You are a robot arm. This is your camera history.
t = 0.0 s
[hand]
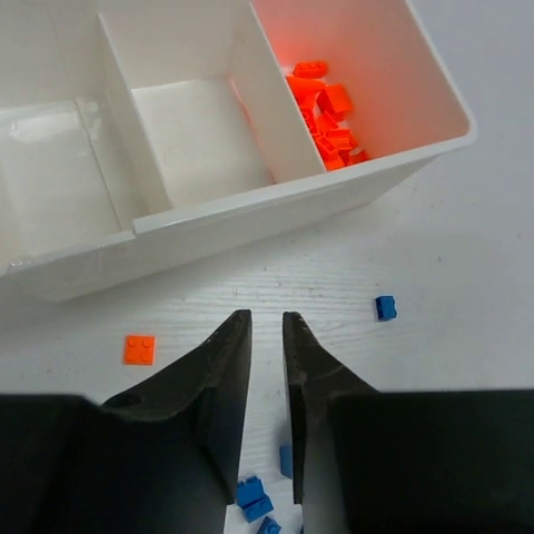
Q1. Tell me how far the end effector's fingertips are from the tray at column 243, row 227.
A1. About 95 mm from the tray at column 243, row 227.

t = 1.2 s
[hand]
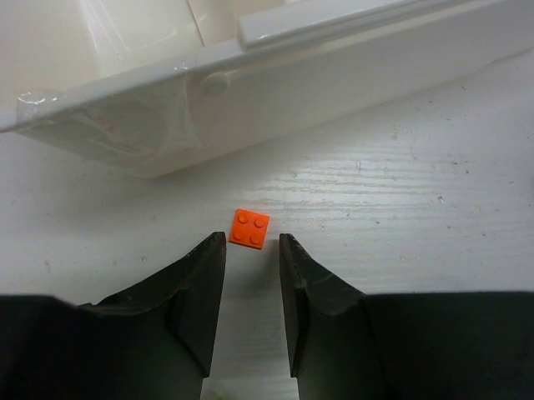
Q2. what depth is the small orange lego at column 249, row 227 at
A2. 156 mm from the camera.

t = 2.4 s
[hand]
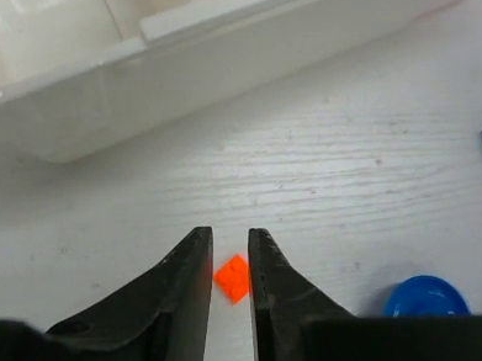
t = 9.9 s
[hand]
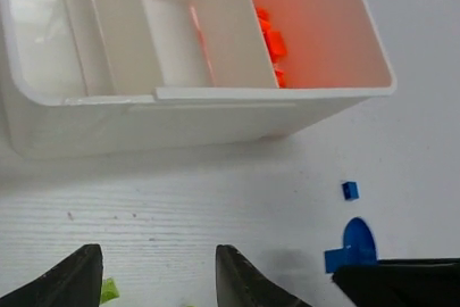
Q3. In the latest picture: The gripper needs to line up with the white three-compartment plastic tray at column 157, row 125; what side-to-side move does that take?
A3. Close to 8 mm left.

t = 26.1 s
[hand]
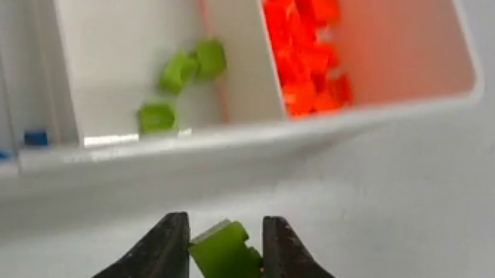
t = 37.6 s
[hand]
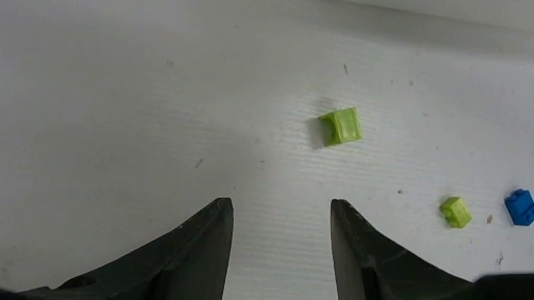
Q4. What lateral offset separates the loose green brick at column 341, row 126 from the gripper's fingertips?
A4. It's 25 mm right.

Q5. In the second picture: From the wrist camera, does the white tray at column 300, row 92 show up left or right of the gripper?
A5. I'd say right.

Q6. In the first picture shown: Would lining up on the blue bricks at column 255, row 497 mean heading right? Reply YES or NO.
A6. NO

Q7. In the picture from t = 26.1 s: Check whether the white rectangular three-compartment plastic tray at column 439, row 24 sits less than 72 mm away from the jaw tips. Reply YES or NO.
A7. NO

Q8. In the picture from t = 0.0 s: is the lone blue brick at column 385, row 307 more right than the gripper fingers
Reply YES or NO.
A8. YES

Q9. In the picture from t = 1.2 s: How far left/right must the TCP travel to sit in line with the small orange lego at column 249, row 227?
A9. Around 4 mm left.

